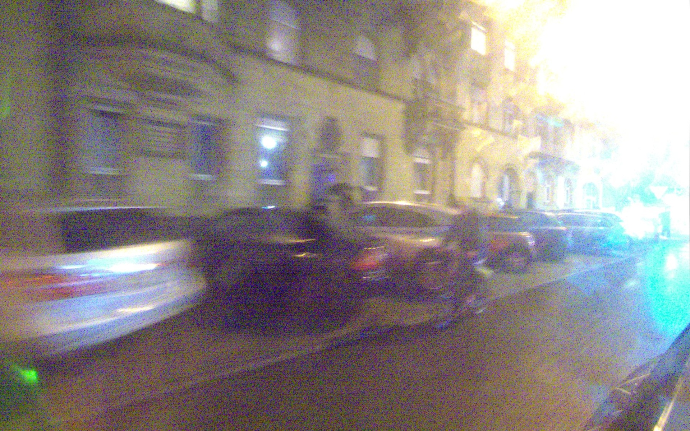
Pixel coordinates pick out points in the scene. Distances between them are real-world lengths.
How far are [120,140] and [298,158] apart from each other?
493 centimetres

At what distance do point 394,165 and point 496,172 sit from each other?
8.20 metres

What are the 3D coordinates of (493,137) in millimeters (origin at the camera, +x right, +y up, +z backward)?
(8233, 3846, -19196)

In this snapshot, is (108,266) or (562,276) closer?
(108,266)

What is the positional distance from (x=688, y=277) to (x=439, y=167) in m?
9.37

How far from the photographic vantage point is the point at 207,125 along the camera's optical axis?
10380mm

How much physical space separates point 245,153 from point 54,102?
4.43 metres

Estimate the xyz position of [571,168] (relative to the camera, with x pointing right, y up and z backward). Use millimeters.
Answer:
(17211, 3067, -26526)

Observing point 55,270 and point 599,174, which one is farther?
point 599,174

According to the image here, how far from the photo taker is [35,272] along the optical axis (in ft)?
8.93

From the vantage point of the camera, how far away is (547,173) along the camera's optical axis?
23534 mm

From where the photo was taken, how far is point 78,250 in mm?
2823

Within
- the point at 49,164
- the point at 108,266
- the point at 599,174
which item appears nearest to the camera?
the point at 108,266

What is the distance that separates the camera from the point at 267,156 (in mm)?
11724

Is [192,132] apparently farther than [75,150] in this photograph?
Yes

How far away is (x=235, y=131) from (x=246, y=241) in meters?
6.01

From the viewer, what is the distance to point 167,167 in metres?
9.15

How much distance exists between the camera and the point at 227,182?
33.3 ft

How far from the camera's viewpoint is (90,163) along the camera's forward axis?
27.3ft

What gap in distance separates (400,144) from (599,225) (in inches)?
300

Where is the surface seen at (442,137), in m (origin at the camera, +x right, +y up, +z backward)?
(4.68, 3.26, -16.38)

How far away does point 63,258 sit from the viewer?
9.07 ft

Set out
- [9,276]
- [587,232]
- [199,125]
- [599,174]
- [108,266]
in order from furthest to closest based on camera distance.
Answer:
[599,174], [587,232], [199,125], [108,266], [9,276]
